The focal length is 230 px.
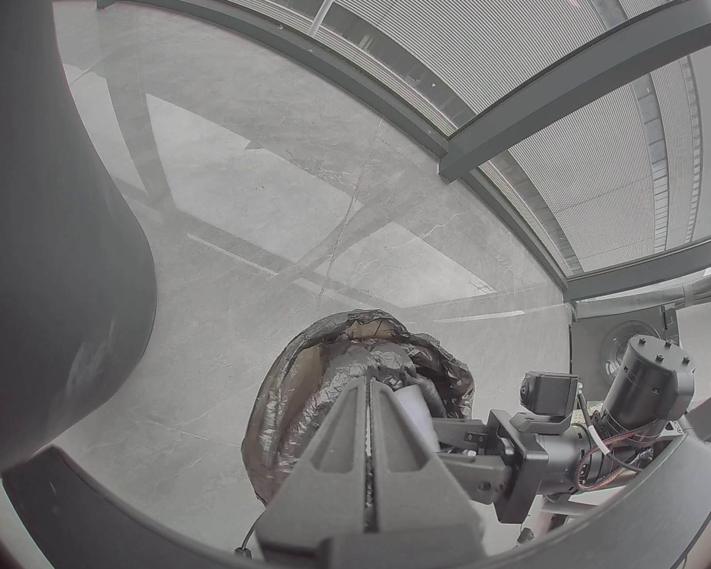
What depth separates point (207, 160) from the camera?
35.6cm

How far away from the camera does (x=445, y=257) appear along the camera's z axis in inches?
25.30

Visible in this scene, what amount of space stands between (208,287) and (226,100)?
424mm

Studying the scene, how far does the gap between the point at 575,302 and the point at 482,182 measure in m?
1.60

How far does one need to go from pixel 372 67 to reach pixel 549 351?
1569 mm

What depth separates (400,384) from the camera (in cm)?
18.9

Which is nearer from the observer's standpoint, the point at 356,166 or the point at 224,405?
the point at 224,405

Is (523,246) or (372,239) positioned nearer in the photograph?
(372,239)

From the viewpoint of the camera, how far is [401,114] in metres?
0.62

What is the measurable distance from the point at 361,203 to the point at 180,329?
448 millimetres

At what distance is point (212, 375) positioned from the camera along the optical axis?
1.048ft

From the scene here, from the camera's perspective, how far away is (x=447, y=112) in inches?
24.72

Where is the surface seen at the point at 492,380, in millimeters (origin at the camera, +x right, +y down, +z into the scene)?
(454, 331, 668)

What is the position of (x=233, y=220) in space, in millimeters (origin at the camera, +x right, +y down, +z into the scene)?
(-220, -111, 373)

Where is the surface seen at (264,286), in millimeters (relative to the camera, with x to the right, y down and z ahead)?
(-158, 6, 386)

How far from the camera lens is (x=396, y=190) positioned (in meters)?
0.59

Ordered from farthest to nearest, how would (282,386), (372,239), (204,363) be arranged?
(372,239), (204,363), (282,386)

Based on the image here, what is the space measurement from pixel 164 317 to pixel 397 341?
346mm

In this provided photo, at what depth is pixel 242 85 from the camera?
40.3 centimetres

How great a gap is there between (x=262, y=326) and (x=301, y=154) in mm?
376

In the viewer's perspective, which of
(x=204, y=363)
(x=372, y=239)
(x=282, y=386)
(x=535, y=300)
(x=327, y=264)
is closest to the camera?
(x=282, y=386)

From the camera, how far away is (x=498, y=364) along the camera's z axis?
0.70 m

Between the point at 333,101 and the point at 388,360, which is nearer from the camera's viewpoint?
the point at 388,360
